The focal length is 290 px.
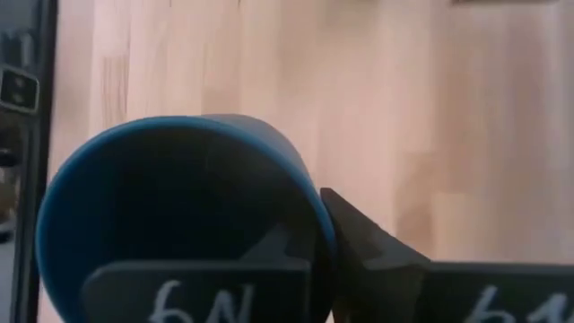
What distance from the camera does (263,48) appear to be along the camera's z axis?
1.196ft

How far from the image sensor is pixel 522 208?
356 mm

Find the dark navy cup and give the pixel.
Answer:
(170, 215)

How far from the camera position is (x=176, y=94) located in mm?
359

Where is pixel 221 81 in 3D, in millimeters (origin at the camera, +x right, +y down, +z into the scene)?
(-80, -100, 361)

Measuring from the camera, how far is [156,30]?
36.5cm

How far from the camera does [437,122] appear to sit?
36.0 centimetres

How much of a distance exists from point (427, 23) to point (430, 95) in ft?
0.306

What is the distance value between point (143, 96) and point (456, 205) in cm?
40.8

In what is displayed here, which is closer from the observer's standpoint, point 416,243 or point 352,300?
point 352,300

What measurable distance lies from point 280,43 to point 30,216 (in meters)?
0.369

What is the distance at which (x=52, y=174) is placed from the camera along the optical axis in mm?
352

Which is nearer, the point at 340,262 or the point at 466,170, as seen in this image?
the point at 340,262

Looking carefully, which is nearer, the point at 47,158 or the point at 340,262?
the point at 340,262

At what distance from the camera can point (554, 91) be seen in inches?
14.31

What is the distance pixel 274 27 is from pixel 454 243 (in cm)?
34.7

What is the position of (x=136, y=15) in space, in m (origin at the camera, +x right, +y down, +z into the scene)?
(-0.190, -0.185, 0.366)

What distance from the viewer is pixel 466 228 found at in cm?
35.4
